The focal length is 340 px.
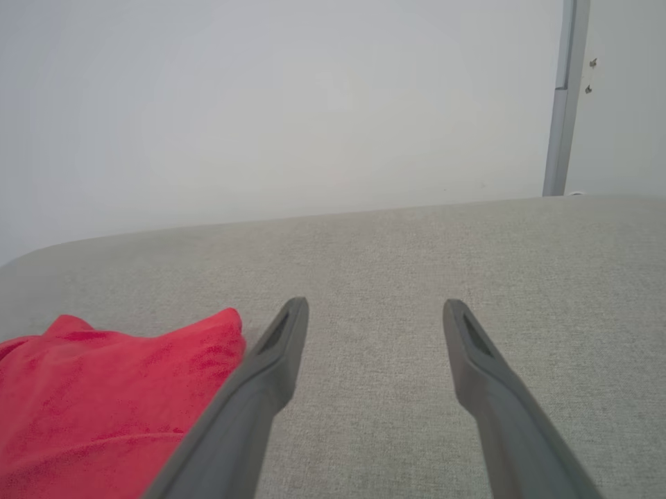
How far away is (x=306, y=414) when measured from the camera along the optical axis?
0.730ft

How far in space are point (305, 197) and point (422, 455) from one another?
53.5 centimetres

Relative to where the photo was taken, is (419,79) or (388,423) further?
(419,79)

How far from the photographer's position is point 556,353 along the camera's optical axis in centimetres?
21.0

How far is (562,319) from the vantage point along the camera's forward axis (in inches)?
9.06

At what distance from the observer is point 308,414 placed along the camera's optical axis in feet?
0.729

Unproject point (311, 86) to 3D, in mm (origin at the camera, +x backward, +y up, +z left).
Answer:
(-555, 263, 33)

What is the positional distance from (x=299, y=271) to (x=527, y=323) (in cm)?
21.2

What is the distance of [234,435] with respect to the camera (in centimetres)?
6.8

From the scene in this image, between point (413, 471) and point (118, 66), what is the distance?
725mm

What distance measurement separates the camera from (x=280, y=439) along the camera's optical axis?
0.214 m

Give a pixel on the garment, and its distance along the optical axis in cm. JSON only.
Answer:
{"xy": [81, 409], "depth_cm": 22.2}

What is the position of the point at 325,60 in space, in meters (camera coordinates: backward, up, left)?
(-0.530, 0.292, 0.012)

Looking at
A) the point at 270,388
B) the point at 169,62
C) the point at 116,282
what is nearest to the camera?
the point at 270,388

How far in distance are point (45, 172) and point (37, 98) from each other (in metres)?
0.161

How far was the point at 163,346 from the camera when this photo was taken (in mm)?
243

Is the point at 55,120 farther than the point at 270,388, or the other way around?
the point at 55,120

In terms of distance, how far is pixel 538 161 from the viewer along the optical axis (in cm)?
53.5
